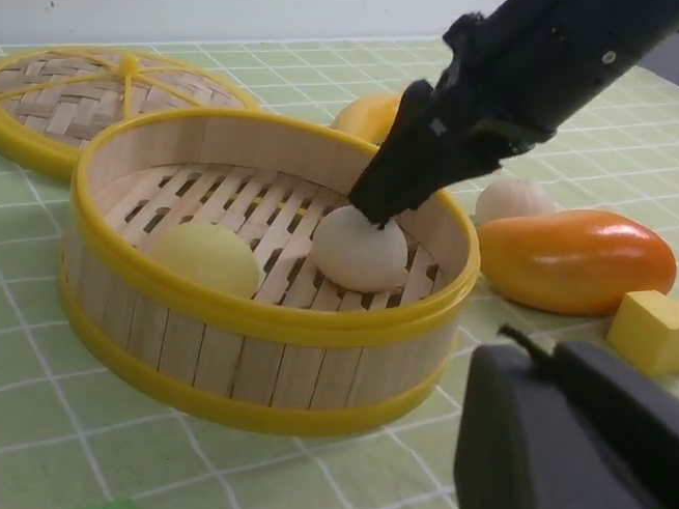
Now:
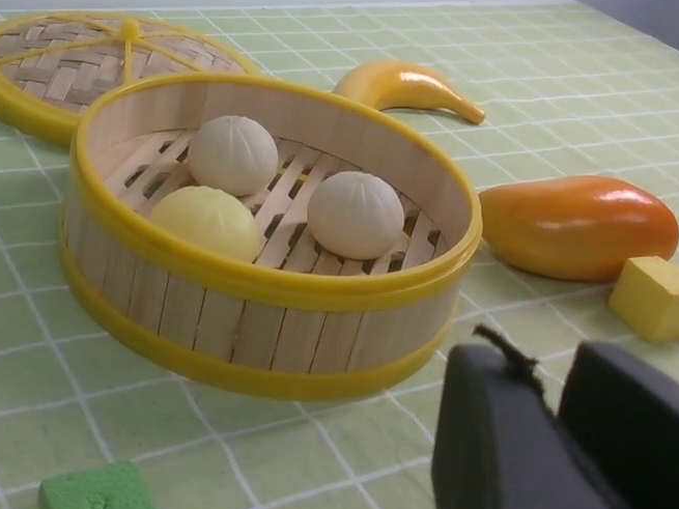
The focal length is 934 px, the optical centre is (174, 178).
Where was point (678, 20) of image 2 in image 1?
[674, 53]
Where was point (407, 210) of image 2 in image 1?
[408, 244]
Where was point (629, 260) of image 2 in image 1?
[627, 294]
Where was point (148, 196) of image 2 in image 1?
[148, 231]
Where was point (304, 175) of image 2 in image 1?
[303, 210]
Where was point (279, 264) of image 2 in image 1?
[278, 300]
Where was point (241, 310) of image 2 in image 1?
[240, 346]
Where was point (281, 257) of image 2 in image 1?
[280, 292]
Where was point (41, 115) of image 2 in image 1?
[42, 150]
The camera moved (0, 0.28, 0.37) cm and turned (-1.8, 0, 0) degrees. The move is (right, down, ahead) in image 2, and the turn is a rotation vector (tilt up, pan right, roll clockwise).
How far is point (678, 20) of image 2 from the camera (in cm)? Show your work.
Same point in image 1: (674, 53)
Lens distortion: small
Corrected for the turn = (674, 53) rotated by (1.8, 0, 0) degrees = (676, 23)
Shift in y = 23 − 20 = 3 px, too small to triangulate
Depth by eye ≈ 126.8 cm
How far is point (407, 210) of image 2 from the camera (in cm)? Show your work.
Same point in image 1: (408, 244)
Lens distortion: small
Corrected for the turn = (408, 244) rotated by (1.8, 0, 0) degrees = (408, 215)
Shift in y = 215 − 210 = 5 px, too small to triangulate
Depth by eye ≈ 53.4 cm
